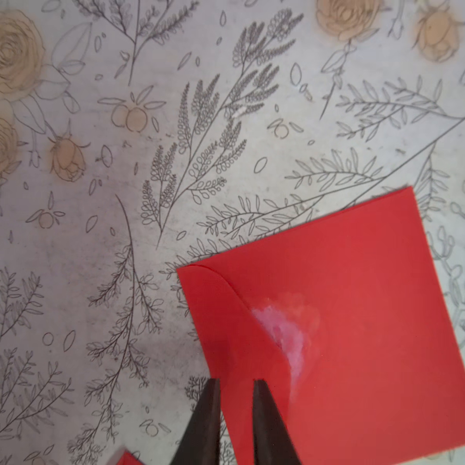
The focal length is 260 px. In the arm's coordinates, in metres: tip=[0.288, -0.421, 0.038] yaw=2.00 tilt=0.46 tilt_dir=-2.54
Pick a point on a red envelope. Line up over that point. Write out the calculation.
Red envelope: pixel (317, 307)
Going straight down, the gripper lands at: (247, 358)
Error right in the image ≈ 0.031 m
Error up in the image ≈ 0.022 m
Image right, in the arm's axes = (cos(yaw), sin(yaw)) = (cos(2.00), sin(2.00)) = (-0.416, 0.909)
Image up, in the arm's axes = (-sin(yaw), cos(yaw)) = (-0.909, -0.416)
Move = error right × image right + error up × image up = 0.031 × (-0.416, 0.909) + 0.022 × (-0.909, -0.416) = (-0.033, 0.019) m
Target = tip + move = (0.288, -0.421) + (-0.033, 0.019) = (0.255, -0.402) m
Length of the move = √((-0.033)² + 0.019²) = 0.038 m
Lined up before the move (within 0.02 m)? 0.038 ≥ 0.02, so no
